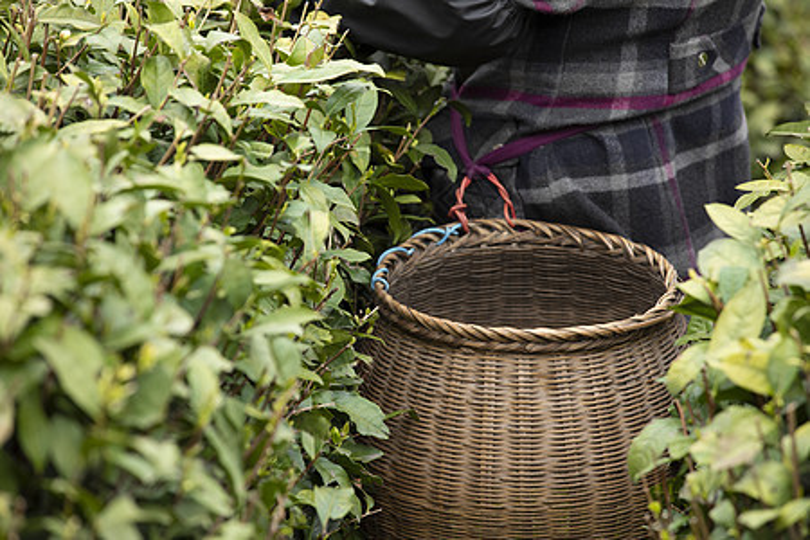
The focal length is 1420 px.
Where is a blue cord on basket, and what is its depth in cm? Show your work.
Position in the image: (409, 251)
Edges: (371, 278), (459, 224)
Apparent size = √((459 − 371)² + (278 − 224)²) = 103 px
Real size ≈ 9.2 cm
Depth = focal length × real size ÷ apparent size = 1420 × 9.2 ÷ 103 = 126.8 cm
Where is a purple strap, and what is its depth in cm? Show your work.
Position in the image: (501, 150)
Edges: (456, 148), (593, 126)
Apparent size = √((593 − 456)² + (148 − 126)²) = 139 px
Real size ≈ 13.5 cm
Depth = focal length × real size ÷ apparent size = 1420 × 13.5 ÷ 139 = 137.9 cm
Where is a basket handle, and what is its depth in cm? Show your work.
Position in the image: (461, 204)
Edges: (450, 209), (508, 195)
Apparent size = √((508 − 450)² + (209 − 195)²) = 60 px
Real size ≈ 5.8 cm
Depth = focal length × real size ÷ apparent size = 1420 × 5.8 ÷ 60 = 137.3 cm
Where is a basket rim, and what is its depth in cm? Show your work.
Position in the image: (539, 332)
Edges: (373, 285), (679, 292)
Apparent size = √((679 − 373)² + (292 − 285)²) = 306 px
Real size ≈ 25.9 cm
Depth = focal length × real size ÷ apparent size = 1420 × 25.9 ÷ 306 = 120.2 cm
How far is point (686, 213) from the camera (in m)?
1.42
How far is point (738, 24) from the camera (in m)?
1.42
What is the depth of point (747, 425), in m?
0.88
